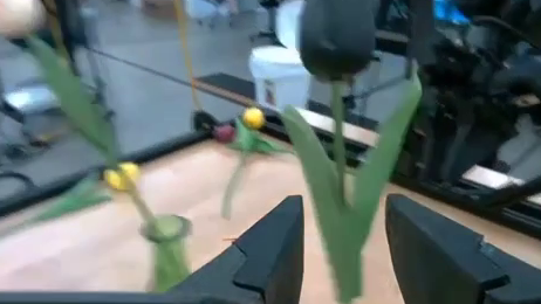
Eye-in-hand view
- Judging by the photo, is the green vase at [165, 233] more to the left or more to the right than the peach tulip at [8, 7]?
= right
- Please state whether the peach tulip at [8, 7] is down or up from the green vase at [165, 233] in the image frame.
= up
